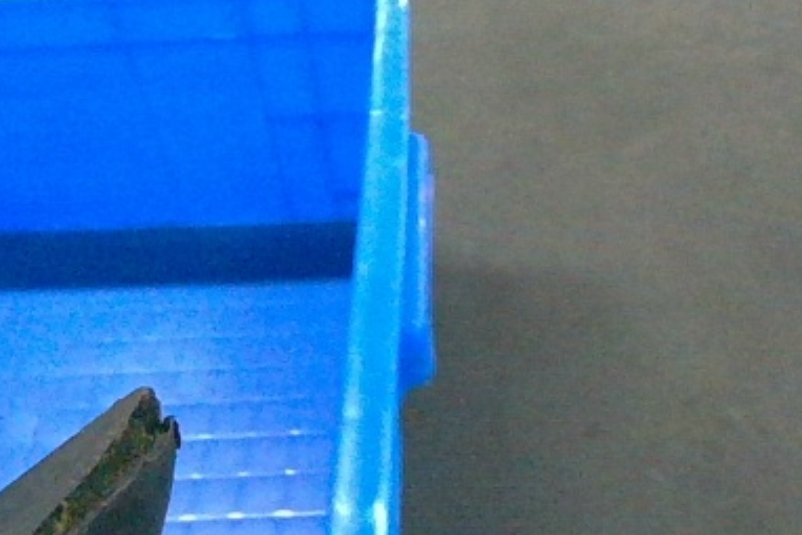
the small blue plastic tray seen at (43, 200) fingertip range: 0.450 metres
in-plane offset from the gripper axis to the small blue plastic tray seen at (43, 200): 0.243 metres to the left and 0.158 metres down
